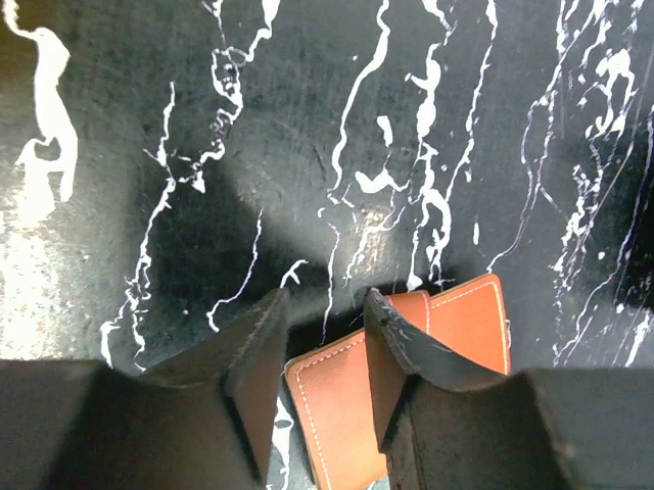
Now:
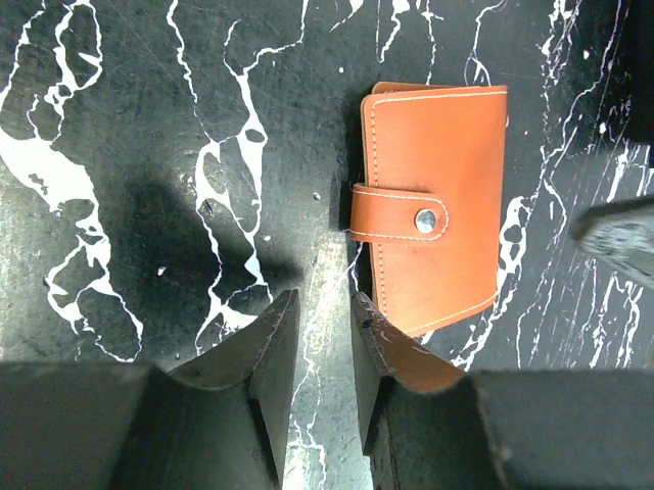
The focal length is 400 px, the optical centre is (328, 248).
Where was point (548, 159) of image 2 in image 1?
[561, 353]
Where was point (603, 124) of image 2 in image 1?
[620, 305]
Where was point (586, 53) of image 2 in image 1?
[601, 254]
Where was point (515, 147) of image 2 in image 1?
[526, 354]
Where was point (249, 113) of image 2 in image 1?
[277, 410]
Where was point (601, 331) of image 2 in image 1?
hidden
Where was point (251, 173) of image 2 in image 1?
[279, 450]
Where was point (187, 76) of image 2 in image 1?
hidden
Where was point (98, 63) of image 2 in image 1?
hidden
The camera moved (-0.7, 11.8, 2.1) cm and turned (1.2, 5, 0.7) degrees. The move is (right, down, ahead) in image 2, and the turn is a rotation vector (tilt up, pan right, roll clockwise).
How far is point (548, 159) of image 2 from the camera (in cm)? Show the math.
In image 1: (561, 353)
Lens distortion: small
Without the rotation = (561, 353) rotated by (-1.2, -5, -0.7) degrees = (519, 355)
Parallax in y = 355 − 159 = 196 px
Pixels from centre = 355 − 248 = 107 px
Depth = (focal length × move down − pixels from centre × move ahead) / parallax = (400 × 11.8 − 107 × 2.1) / 196 = (4720 − 224.7) / 196 = 4495.3 / 196 = 22.9 cm
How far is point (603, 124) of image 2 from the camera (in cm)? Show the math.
In image 1: (620, 305)
Lens distortion: small
Without the rotation = (620, 305) rotated by (-1.2, -5, -0.7) degrees = (571, 307)
Parallax in y = 307 − 124 = 183 px
Pixels from centre = 307 − 248 = 59 px
Depth = (focal length × move down − pixels from centre × move ahead) / parallax = (400 × 11.8 − 59 × 2.1) / 183 = (4720 − 123.9) / 183 = 4596.1 / 183 = 25.1 cm
